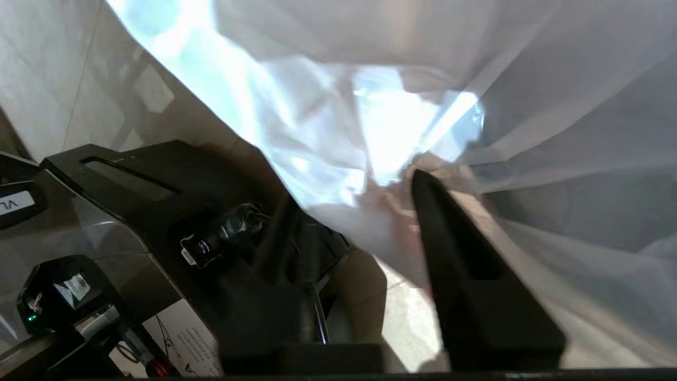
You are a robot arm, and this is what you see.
| distance from camera to the spot at pixel (49, 76) | 0.654 m |
| the spot at pixel (114, 273) depth estimate | 0.289 m |
| distance camera to the spot at pixel (172, 186) | 0.297 m |
| farthest of the spot at pixel (142, 209) and the spot at pixel (412, 316) | The spot at pixel (412, 316) |
